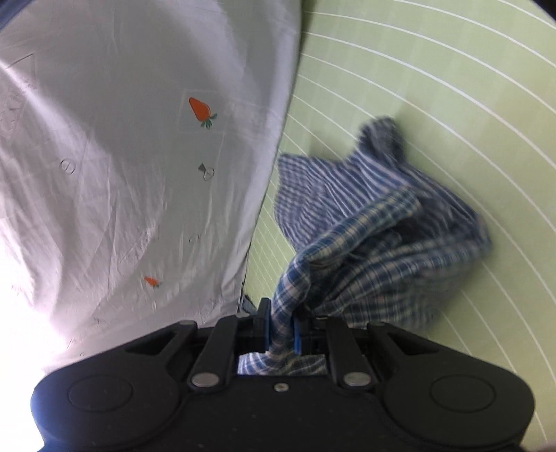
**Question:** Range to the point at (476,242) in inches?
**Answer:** 6.5

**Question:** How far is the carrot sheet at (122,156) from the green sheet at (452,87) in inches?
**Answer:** 17.1

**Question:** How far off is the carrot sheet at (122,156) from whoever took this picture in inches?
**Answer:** 12.7

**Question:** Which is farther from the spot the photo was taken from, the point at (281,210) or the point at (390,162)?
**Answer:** point at (281,210)

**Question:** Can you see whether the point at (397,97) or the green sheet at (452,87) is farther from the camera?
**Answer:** point at (397,97)

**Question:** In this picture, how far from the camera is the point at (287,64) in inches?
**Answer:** 13.7

